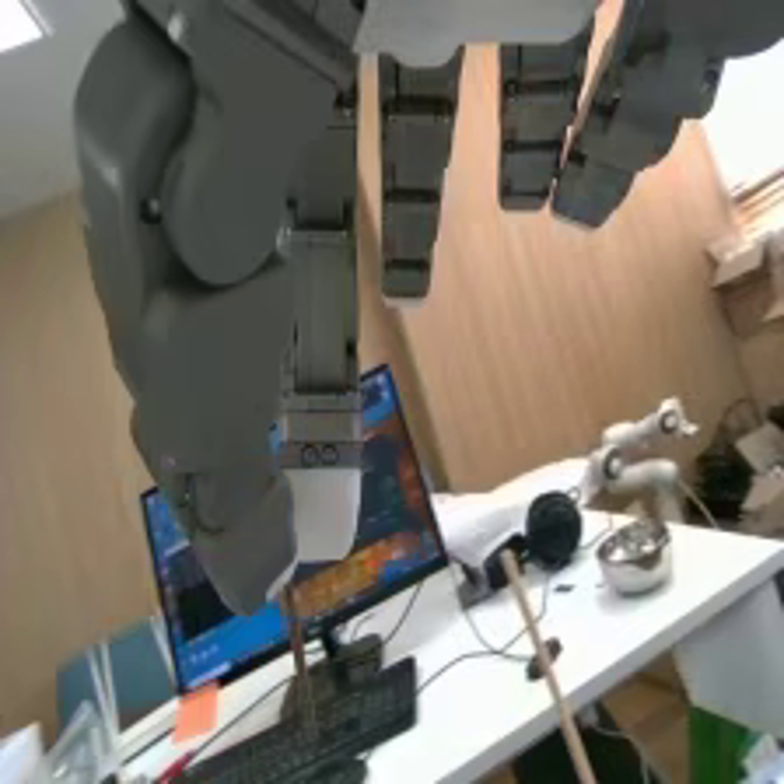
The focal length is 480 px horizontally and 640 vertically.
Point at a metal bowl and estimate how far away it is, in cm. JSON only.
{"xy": [638, 558], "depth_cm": 68.4}
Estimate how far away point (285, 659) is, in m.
1.13
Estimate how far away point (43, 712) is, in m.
2.33
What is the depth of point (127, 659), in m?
2.15
